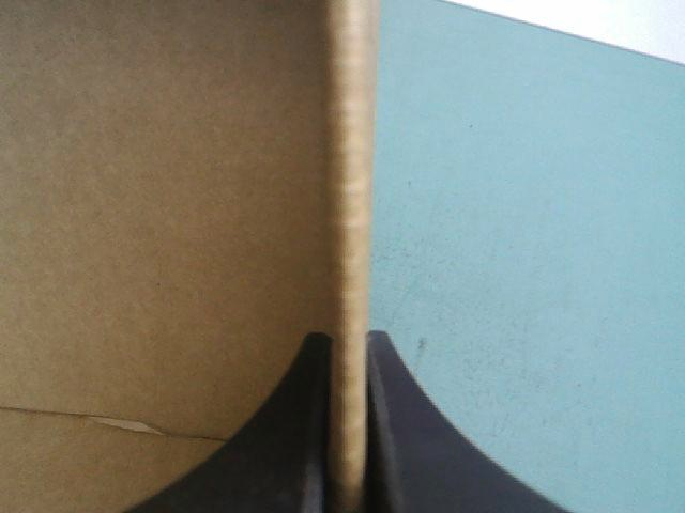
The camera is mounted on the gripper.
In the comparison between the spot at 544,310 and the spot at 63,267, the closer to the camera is the spot at 63,267.
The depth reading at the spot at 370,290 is 17.7 in.
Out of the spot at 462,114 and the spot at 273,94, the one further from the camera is the spot at 462,114.
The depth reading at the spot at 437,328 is 17.4 in.
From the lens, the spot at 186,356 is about 7.5 in away.
